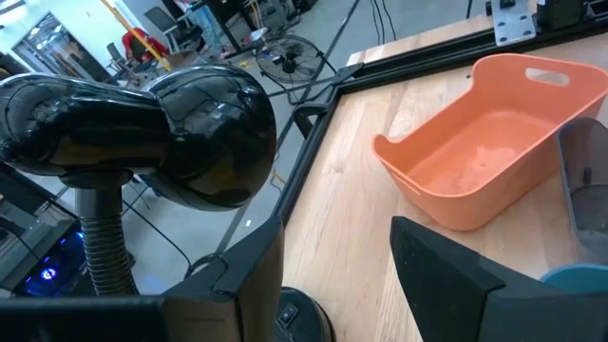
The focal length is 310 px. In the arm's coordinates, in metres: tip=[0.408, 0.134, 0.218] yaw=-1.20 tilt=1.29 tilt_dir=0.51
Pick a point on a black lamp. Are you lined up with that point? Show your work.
Black lamp: pixel (181, 124)
Spot straight below the gripper: below the picture
Gap right in the picture: about -0.098 m
Gap up in the picture: about 0.118 m
Picture right, in the arm's axes = (cos(yaw), sin(yaw)) = (cos(-1.20), sin(-1.20)) = (0.362, -0.932)
Picture up, in the arm's axes = (-sin(yaw), cos(yaw)) = (0.932, 0.362)
Move = gap right * picture right + gap up * picture up = -0.098 * (0.362, -0.932) + 0.118 * (0.932, 0.362) = (0.075, 0.134) m
Target = tip + move = (0.408, 0.134) + (0.075, 0.134) = (0.483, 0.268) m
Distance to move = sqrt(0.075^2 + 0.134^2) = 0.154 m
Lined up (within 0.02 m)? 0.154 >= 0.02, so no
